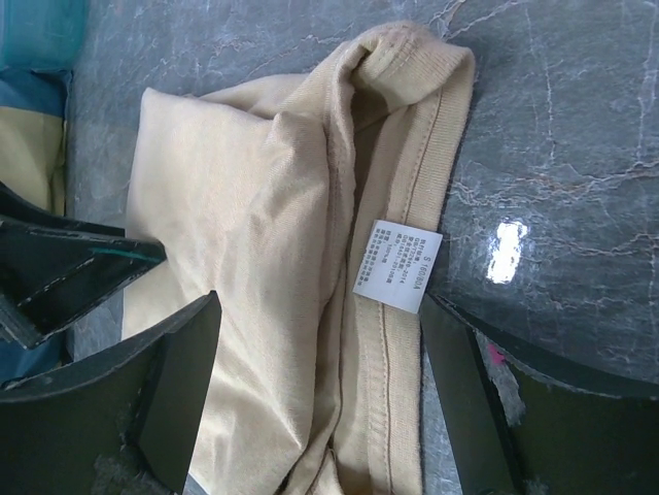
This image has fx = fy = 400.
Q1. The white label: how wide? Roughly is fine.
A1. Around 1 inch

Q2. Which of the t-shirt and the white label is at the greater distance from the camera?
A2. The t-shirt

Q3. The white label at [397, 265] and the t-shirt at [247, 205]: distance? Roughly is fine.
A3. Around 3 inches

